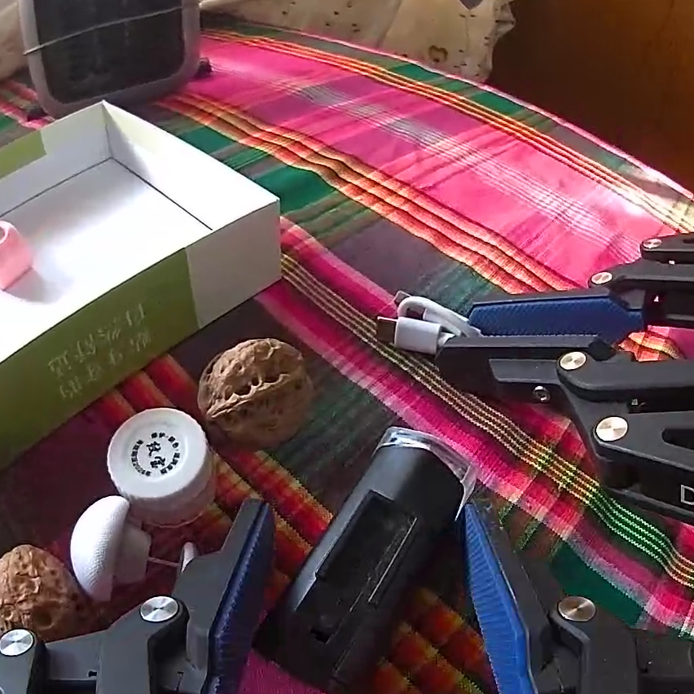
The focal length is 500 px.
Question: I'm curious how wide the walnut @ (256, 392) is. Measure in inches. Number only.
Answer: 1.1

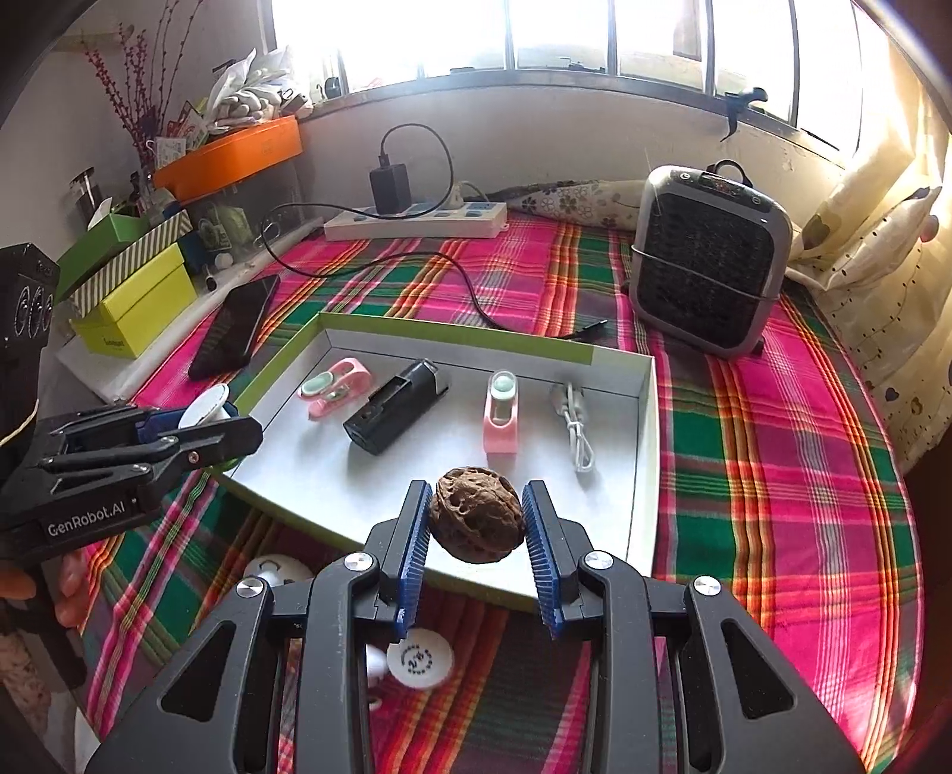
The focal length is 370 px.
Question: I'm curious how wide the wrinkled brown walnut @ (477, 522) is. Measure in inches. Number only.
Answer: 1.1

